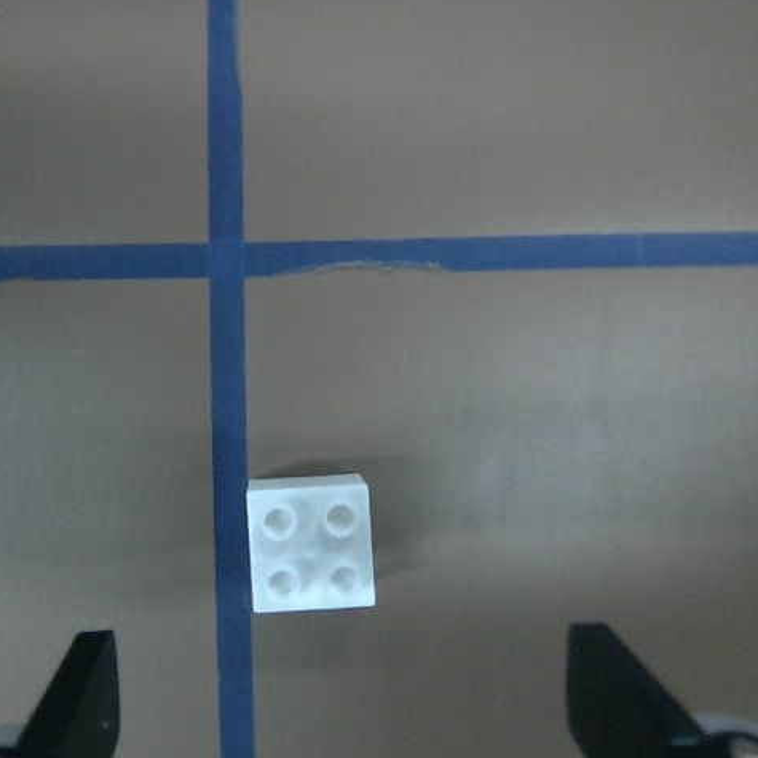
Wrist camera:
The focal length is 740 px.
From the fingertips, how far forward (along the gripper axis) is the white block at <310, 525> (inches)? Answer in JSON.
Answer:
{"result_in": 1.5}
